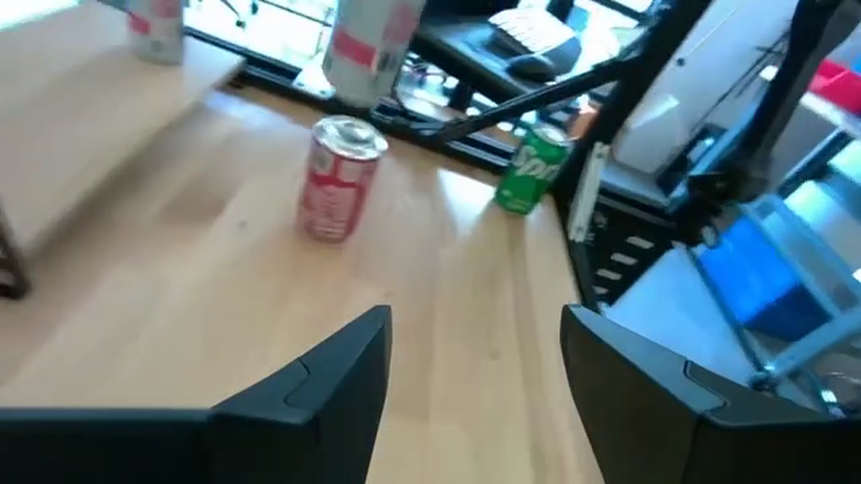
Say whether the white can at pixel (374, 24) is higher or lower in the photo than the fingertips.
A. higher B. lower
A
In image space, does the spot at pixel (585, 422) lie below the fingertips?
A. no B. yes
B
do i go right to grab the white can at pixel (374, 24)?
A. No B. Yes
A
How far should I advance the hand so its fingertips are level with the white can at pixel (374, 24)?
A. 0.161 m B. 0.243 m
B
